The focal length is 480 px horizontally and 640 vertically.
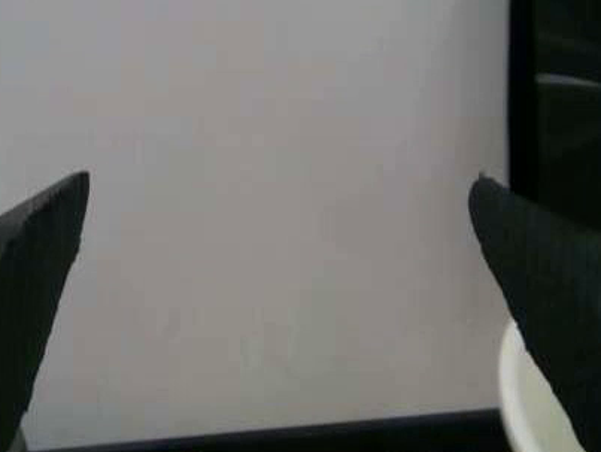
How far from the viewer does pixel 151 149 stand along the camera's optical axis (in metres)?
0.496

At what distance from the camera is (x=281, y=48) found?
469mm

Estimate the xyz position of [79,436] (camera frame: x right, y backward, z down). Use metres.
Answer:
(-0.291, -0.617, 0.209)

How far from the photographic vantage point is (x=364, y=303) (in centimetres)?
57.0

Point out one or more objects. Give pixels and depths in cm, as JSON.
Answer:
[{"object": "wall", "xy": [279, 182], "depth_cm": 51.6}]

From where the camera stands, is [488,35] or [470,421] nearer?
[488,35]

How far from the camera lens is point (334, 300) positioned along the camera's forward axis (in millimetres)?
567

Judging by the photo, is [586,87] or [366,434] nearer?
[586,87]

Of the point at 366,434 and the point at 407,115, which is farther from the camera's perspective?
the point at 366,434

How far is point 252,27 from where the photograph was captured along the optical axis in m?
0.461

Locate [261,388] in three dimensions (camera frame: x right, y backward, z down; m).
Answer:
(-0.049, -0.602, 0.149)

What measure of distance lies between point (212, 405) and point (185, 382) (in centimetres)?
4.0

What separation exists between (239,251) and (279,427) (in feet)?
0.644

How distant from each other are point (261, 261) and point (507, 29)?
300mm

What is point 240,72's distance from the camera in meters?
0.475

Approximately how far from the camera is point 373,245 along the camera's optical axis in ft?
1.790

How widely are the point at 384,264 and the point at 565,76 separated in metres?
0.218

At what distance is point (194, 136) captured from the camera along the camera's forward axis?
0.494 m
